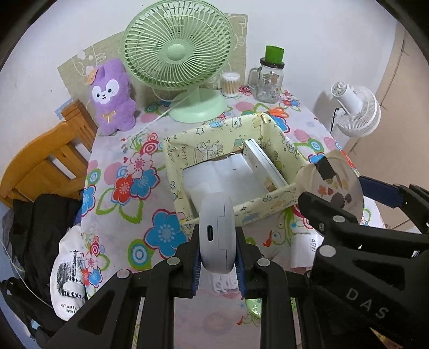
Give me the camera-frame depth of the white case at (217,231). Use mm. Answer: 87 millimetres.
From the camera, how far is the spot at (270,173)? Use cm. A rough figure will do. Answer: 27 centimetres.
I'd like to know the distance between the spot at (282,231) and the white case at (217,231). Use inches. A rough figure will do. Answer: 9 inches.
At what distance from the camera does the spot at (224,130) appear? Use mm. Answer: 276 millimetres.
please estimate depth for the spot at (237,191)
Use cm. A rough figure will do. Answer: 30 centimetres.
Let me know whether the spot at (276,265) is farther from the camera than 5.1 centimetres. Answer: Yes.
